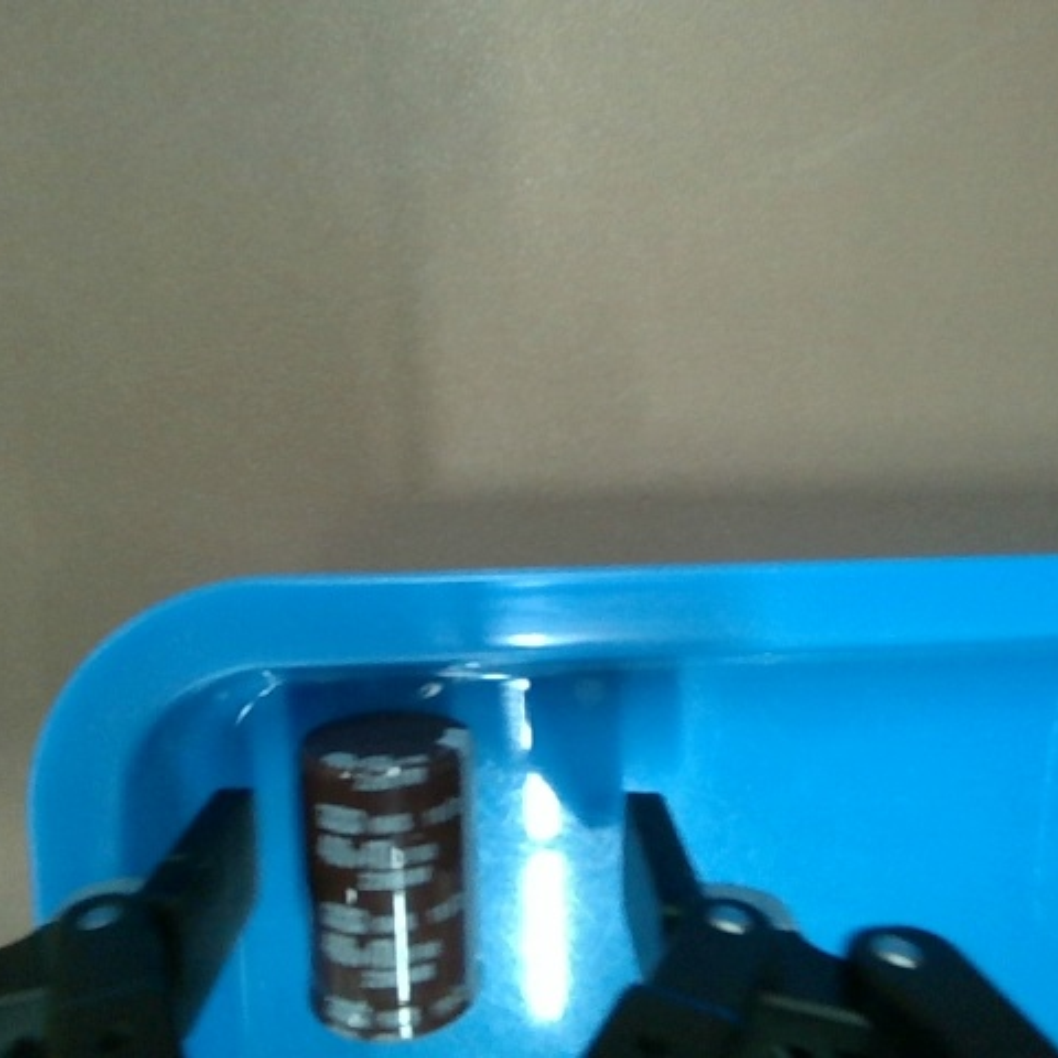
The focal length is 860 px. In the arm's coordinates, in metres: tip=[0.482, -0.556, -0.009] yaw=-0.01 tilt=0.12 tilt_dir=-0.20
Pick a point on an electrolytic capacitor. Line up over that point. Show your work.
Electrolytic capacitor: pixel (389, 876)
Where the gripper would land: (436, 861)
Offset right in the image ≈ -0.008 m
Offset up in the image ≈ 0.015 m
Image right, in the arm's axes = (cos(yaw), sin(yaw)) = (cos(-0.01), sin(-0.01)) = (1.000, -0.010)
Image up, in the arm's axes = (-sin(yaw), cos(yaw)) = (0.010, 1.000)
Move = offset right × image right + offset up × image up = -0.008 × (1.000, -0.010) + 0.015 × (0.010, 1.000) = (-0.008, 0.015) m
Goal = tip + move = (0.482, -0.556) + (-0.008, 0.015) = (0.474, -0.541) m
Length of the move = √((-0.008)² + 0.015²) = 0.017 m
Lined up before the move (within 0.02 m)? 0.017 < 0.02, so yes
